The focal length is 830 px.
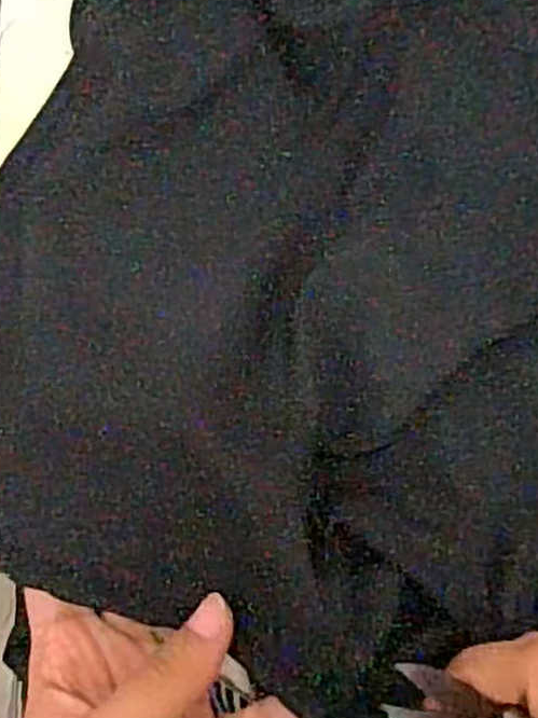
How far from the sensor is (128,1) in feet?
1.478

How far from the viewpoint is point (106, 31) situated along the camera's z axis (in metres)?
0.452

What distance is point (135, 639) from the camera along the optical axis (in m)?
0.275

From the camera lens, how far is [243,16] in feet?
1.447
